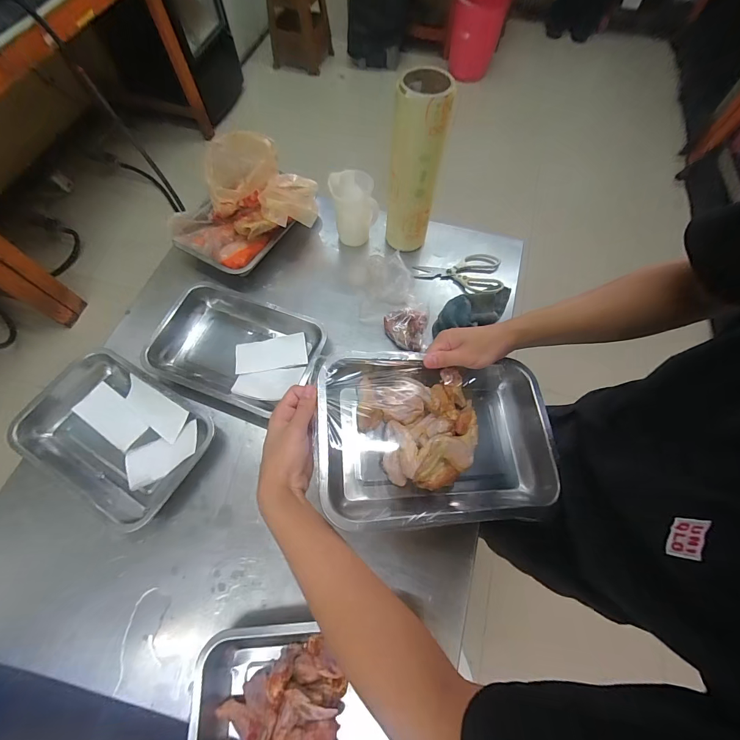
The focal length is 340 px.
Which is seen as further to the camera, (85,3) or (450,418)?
(85,3)

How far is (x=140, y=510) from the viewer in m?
0.570

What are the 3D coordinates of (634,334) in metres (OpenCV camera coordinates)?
(0.348, -0.047, 0.450)

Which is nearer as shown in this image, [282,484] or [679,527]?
[679,527]

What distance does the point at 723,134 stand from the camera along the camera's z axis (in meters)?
1.664

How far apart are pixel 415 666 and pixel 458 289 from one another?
0.661 meters

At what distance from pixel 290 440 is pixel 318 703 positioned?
36.1 centimetres

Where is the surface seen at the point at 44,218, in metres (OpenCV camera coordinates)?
(-1.728, -0.802, 1.818)

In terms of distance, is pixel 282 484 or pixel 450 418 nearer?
pixel 282 484

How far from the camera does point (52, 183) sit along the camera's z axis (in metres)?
1.946

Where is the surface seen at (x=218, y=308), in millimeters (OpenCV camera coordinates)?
(-319, -130, 720)

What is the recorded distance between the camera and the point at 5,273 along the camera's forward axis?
137.5 centimetres

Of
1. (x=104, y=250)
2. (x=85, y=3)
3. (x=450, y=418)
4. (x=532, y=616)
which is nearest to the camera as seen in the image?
(x=450, y=418)

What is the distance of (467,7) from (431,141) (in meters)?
1.972

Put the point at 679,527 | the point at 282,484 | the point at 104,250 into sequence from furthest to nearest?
the point at 104,250 → the point at 282,484 → the point at 679,527

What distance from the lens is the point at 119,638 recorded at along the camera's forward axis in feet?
1.655

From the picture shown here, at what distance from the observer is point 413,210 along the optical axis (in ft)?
2.280

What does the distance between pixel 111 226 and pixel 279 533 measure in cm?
225.4

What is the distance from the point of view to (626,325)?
43.8 cm

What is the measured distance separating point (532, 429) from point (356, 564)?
0.309m

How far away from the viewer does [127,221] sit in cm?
193.8

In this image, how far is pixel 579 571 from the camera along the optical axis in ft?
1.363

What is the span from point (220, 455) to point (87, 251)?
1.884 m
